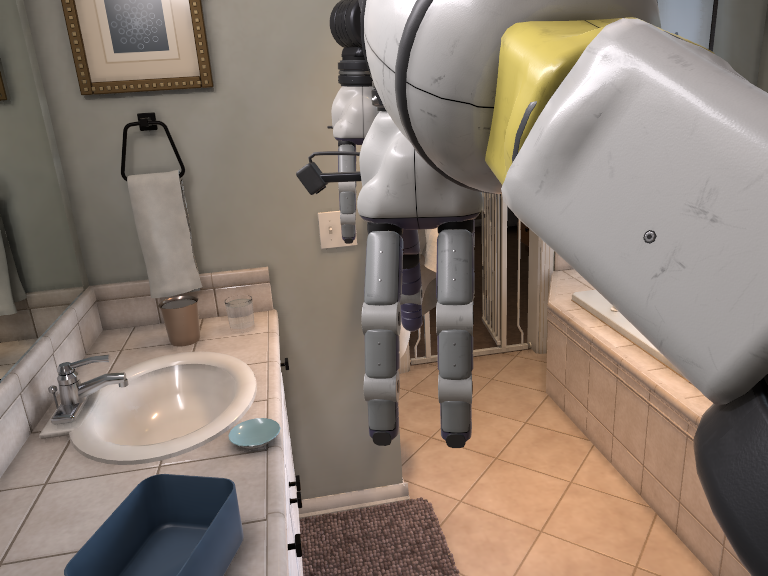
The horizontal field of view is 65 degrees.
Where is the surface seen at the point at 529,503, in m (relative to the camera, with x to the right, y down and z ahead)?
(0.529, 0.783, 2.189)

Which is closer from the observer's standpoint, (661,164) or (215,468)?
(661,164)

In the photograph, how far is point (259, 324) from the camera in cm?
181.8

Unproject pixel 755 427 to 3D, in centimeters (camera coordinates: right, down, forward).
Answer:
(9.7, 3.7, 15.8)

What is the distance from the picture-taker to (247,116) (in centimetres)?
174.6

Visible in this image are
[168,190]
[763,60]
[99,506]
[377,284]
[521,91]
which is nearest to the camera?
[521,91]

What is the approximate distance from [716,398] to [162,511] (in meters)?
0.981

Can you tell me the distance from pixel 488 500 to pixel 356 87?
169.5cm

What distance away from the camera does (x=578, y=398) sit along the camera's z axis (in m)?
2.596

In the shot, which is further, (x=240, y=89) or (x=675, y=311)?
(x=240, y=89)

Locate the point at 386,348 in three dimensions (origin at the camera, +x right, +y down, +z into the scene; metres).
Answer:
(0.002, 0.048, 0.474)

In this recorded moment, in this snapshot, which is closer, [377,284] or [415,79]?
[415,79]

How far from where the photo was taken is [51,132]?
5.415ft

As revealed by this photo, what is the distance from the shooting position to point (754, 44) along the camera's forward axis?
302.4 centimetres

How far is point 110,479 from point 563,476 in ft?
5.705

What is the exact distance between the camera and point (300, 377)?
2.030m

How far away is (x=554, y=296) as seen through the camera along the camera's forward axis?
2850mm

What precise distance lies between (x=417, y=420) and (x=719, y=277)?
2668 millimetres

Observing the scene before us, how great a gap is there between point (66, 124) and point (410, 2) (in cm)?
166.8

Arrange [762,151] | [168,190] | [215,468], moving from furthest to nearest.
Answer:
[168,190]
[215,468]
[762,151]

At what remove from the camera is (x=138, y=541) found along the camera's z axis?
93.5 centimetres

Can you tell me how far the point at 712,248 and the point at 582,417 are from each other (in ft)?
8.470

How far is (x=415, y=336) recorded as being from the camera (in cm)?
367.8
